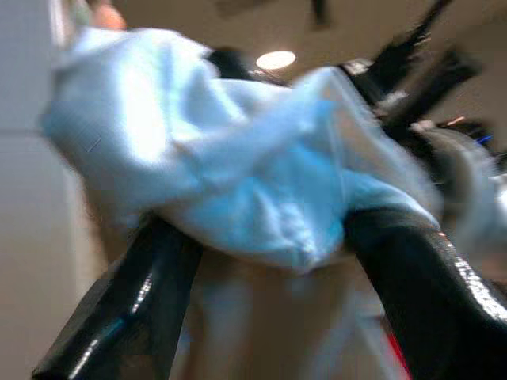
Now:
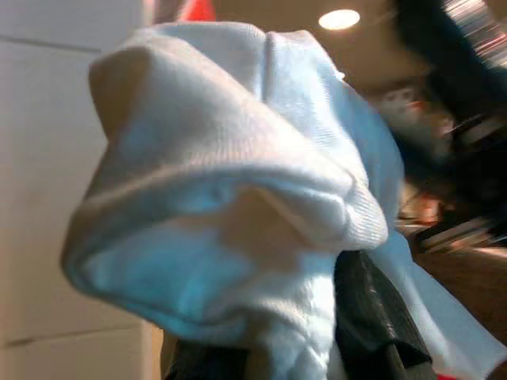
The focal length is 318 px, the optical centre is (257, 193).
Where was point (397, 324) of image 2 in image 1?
on the gripper
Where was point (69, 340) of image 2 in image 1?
out of view
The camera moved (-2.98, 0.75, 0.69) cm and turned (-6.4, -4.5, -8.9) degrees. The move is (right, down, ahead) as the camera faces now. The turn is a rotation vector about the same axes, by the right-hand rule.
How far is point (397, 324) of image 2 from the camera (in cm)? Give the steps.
Match in image 1: it moves with the camera, so can't triangulate
Depth ≈ 6.0 cm
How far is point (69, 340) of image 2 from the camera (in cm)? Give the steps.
Match in image 1: out of view, so can't triangulate
Depth ≈ 30.1 cm
